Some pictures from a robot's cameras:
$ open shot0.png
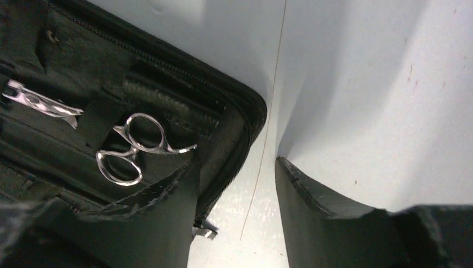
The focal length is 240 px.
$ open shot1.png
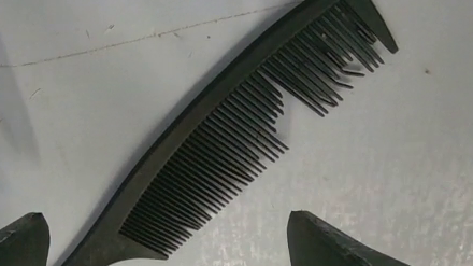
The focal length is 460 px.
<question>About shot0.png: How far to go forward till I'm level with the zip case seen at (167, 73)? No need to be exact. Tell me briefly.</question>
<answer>1 inch or so.</answer>
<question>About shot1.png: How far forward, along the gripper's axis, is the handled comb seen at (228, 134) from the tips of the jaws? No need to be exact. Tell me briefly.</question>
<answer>Looks like 1 inch.</answer>
